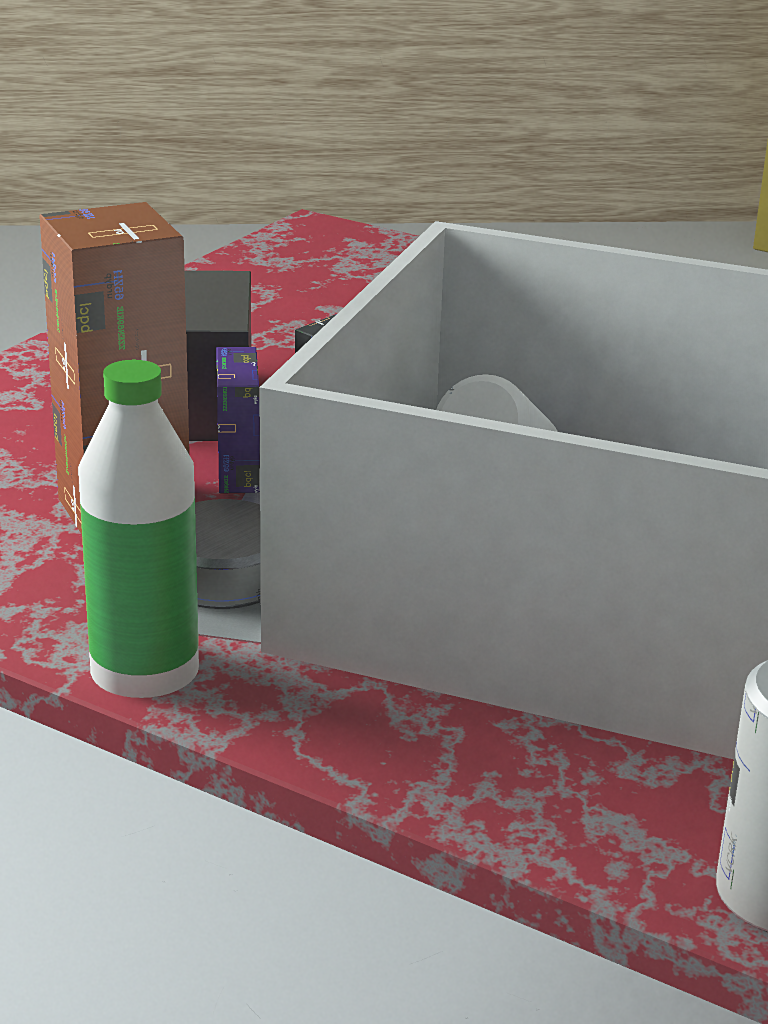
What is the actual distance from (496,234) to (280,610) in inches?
12.78

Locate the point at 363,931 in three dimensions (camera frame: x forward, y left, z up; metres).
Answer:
(1.842, 0.022, -0.441)

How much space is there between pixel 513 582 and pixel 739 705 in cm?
13.6

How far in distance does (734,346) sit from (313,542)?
1.127ft

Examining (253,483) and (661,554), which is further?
(253,483)

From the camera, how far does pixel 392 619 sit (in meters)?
0.99

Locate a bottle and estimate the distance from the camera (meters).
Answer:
(139, 541), 0.936 meters

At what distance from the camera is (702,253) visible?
146.38 inches

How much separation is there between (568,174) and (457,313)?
2.70 metres

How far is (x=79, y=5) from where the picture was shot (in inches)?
139.57

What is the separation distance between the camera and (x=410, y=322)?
1.15m

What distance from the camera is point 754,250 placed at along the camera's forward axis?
3744 millimetres

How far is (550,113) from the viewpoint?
375.0cm

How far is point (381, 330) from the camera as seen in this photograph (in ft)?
3.60

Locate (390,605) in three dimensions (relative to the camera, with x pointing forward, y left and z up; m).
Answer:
(0.982, -0.004, -0.052)

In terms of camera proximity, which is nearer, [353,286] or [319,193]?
[353,286]

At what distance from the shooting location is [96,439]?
93.2cm

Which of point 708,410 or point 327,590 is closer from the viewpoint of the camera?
point 327,590
